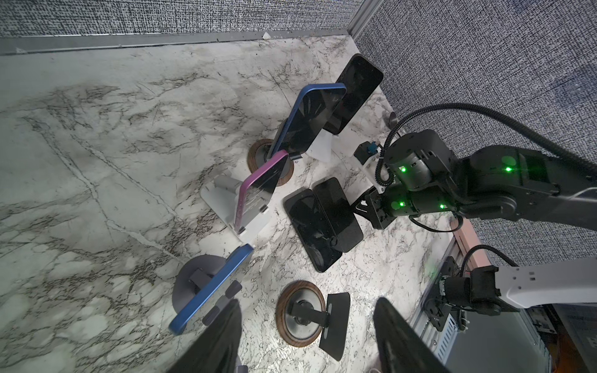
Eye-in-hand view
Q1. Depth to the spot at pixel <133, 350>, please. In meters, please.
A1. about 0.249m

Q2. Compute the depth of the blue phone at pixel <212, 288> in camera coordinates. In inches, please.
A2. about 5.6in

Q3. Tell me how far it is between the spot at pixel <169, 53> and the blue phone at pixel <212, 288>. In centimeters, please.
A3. about 41.6cm

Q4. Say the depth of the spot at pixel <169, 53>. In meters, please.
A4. about 0.374m

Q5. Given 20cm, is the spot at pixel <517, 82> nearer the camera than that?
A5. nope

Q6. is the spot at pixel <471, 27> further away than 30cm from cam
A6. yep

